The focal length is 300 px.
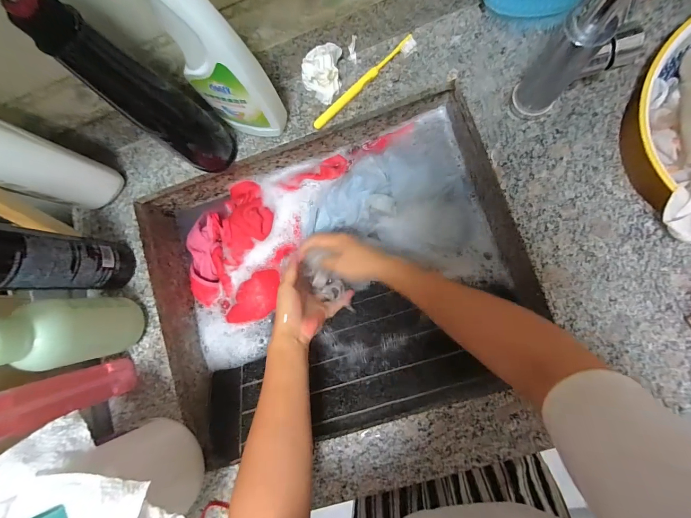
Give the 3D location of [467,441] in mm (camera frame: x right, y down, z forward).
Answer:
(146, 218, 357)

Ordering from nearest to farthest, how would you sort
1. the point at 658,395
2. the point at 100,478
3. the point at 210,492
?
the point at 100,478, the point at 658,395, the point at 210,492

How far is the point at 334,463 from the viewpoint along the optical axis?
0.374 m

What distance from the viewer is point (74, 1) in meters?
0.266

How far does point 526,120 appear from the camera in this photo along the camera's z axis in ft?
1.256

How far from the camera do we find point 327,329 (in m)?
0.485

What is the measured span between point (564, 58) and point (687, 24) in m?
0.186

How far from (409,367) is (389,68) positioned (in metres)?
0.416

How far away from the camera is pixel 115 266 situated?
40.1 centimetres

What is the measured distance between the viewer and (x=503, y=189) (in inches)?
15.00

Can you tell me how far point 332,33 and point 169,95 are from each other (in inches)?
8.39

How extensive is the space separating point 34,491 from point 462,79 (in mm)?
620

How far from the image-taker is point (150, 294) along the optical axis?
16.99 inches

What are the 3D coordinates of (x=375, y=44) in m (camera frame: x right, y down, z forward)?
(0.042, -0.300, 0.418)

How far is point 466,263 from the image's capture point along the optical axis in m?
0.468

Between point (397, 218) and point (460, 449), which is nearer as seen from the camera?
point (460, 449)

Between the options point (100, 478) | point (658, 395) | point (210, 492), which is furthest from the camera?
point (210, 492)

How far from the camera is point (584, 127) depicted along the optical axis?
0.373 meters

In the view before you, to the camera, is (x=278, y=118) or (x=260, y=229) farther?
(x=260, y=229)

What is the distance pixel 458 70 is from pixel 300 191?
0.288 m

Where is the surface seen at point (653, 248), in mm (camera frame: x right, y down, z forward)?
(360, -12, 350)

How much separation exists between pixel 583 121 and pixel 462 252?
0.220 metres

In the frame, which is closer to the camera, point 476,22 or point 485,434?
point 485,434
